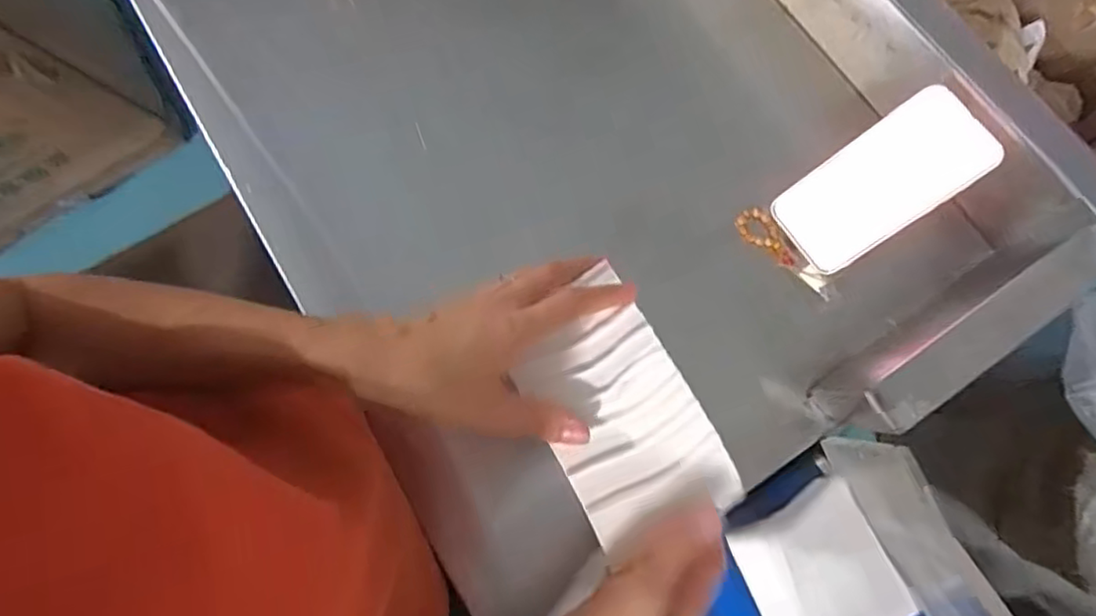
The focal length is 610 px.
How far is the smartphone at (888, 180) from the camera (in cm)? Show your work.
Edges: (794, 246), (978, 119)
Physical size across the line of sight ≈ 17.0 cm
Size in pixels = √((978 - 794)² + (246 - 119)²) = 224 px
Depth = focal length · physical size / size in pixels = 610 · 17.0 / 224 = 46.3 cm
